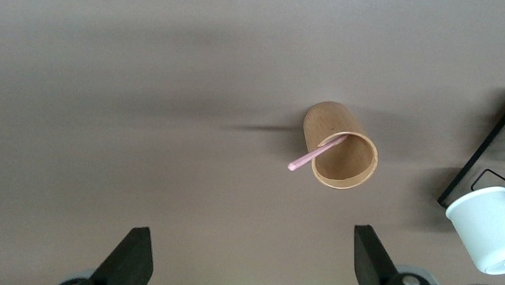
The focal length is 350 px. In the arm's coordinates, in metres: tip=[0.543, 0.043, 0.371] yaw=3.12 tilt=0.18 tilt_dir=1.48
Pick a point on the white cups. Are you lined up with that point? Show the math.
White cups: at (497, 230)
Where the gripper would land: (270, 72)
Error right in the picture ≈ 0.295 m
Error up in the picture ≈ -0.182 m
Picture right, in the arm's axes = (cos(yaw), sin(yaw)) = (cos(3.12), sin(3.12)) = (-1.000, 0.022)
Picture up, in the arm's axes = (-sin(yaw), cos(yaw)) = (-0.022, -1.000)
Move = error right × picture right + error up × picture up = 0.295 × (-1.000, 0.022) + (-0.182) × (-0.022, -1.000) = (-0.291, 0.188) m
Target = tip + move = (0.543, 0.043) + (-0.291, 0.188) = (0.252, 0.231) m
Length of the move = √((-0.291)² + 0.188²) = 0.346 m
Lined up (within 0.02 m)? 0.346 ≥ 0.02, so no
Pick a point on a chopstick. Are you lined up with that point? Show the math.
Chopstick: at (316, 152)
Where the gripper would land: (270, 72)
Error right in the picture ≈ 0.057 m
Error up in the picture ≈ -0.070 m
Picture right, in the arm's axes = (cos(yaw), sin(yaw)) = (cos(3.12), sin(3.12)) = (-1.000, 0.022)
Picture up, in the arm's axes = (-sin(yaw), cos(yaw)) = (-0.022, -1.000)
Move = error right × picture right + error up × picture up = 0.057 × (-1.000, 0.022) + (-0.070) × (-0.022, -1.000) = (-0.055, 0.071) m
Target = tip + move = (0.543, 0.043) + (-0.055, 0.071) = (0.488, 0.114) m
Length of the move = √((-0.055)² + 0.071²) = 0.090 m
Lined up (within 0.02 m)? 0.090 ≥ 0.02, so no
